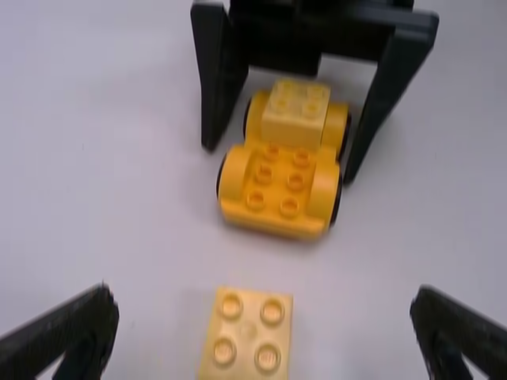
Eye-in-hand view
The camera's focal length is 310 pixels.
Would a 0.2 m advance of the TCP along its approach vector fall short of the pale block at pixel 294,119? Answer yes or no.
No

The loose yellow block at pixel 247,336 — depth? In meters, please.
0.115

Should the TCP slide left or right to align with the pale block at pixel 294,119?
right

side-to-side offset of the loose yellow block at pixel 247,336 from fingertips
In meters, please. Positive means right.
-0.005

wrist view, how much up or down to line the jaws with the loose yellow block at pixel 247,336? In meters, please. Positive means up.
-0.026

